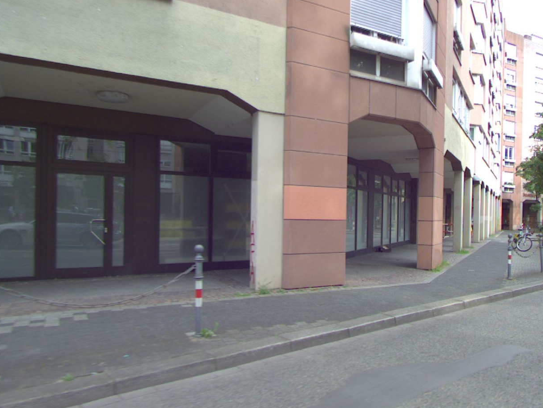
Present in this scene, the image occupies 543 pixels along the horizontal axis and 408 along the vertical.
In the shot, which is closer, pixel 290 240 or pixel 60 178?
pixel 290 240

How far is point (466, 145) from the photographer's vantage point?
1707 cm

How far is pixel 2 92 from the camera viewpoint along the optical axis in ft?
28.0

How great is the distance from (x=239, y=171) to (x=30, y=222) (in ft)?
14.4

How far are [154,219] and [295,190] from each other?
3478mm

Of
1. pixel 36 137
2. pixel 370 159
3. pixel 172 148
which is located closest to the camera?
pixel 36 137

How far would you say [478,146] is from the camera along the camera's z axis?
20.4 meters

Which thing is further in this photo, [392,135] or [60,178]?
[392,135]

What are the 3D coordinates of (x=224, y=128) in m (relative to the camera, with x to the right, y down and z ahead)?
(-1.02, -1.60, 9.88)

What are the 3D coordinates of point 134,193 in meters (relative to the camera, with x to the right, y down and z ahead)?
(-2.89, -0.20, 9.67)

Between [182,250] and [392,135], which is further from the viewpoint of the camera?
[392,135]

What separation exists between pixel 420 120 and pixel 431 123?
0.97 meters

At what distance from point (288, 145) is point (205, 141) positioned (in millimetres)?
2942

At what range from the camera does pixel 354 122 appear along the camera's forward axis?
10.1 m

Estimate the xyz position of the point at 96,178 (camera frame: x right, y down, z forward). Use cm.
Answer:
(-358, -49, 942)

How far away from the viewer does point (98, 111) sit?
9.40m

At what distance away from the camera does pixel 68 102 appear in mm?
9144

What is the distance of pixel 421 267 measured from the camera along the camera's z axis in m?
11.2

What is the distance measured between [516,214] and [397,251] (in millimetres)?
38150

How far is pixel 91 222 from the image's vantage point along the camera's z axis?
9.17 m

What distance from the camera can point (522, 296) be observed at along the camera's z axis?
27.6ft

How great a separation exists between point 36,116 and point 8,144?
12.7 feet

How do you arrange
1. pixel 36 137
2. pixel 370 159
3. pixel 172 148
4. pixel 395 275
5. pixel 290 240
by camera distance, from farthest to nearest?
1. pixel 370 159
2. pixel 172 148
3. pixel 395 275
4. pixel 36 137
5. pixel 290 240
